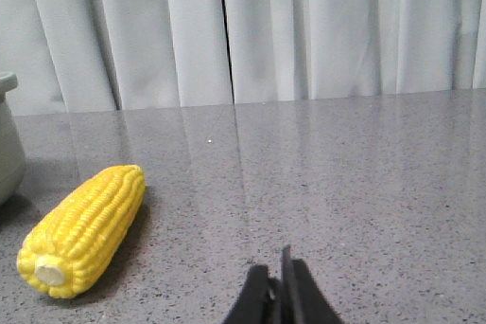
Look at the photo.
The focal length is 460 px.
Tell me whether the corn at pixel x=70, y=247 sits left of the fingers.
yes
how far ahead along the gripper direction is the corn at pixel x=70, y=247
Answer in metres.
Looks like 0.15 m.
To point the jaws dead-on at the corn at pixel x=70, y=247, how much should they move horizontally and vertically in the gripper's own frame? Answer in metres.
Shift 0.12 m to the left and 0.07 m down.
